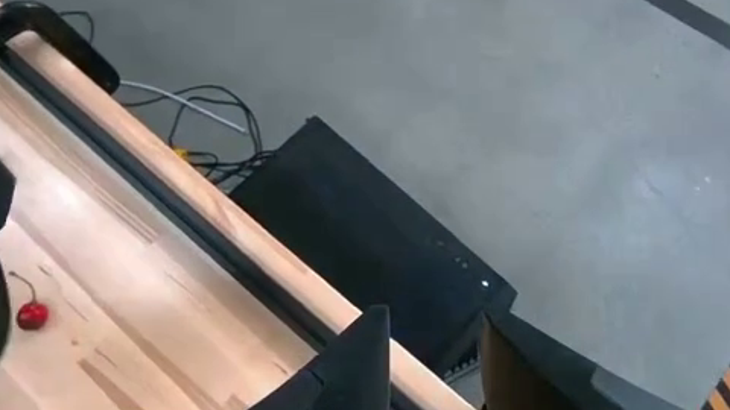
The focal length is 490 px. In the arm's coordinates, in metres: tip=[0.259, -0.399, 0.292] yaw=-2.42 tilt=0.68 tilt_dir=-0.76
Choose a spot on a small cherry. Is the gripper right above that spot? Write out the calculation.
Small cherry: pixel (34, 313)
Spot straight below the gripper: (430, 381)
Offset right in the picture ≈ -0.336 m
Offset up in the picture ≈ 0.053 m
Picture right, in the arm's axes = (cos(yaw), sin(yaw)) = (cos(-2.42), sin(-2.42)) = (-0.751, -0.661)
Picture up, in the arm's axes = (-sin(yaw), cos(yaw)) = (0.661, -0.751)
Move = offset right · picture right + offset up · picture up = -0.336 · (-0.751, -0.661) + 0.053 · (0.661, -0.751) = (0.287, 0.182) m
Goal = tip + move = (0.259, -0.399) + (0.287, 0.182) = (0.546, -0.217) m
Length of the move = √(0.287² + 0.182²) = 0.340 m
Lined up (within 0.02 m)? 0.340 ≥ 0.02, so no
